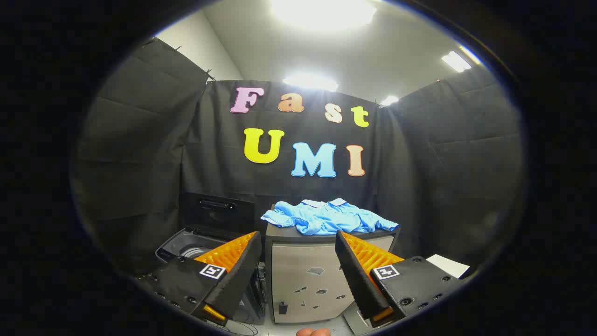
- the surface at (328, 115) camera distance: 120.4 cm
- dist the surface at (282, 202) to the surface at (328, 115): 101.1 cm
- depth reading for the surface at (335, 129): 119.7 cm
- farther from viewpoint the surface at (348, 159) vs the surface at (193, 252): the surface at (348, 159)
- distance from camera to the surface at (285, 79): 203.8 cm
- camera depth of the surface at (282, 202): 49.3 cm
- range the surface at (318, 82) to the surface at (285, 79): 54.2 cm
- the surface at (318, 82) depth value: 206.0 cm
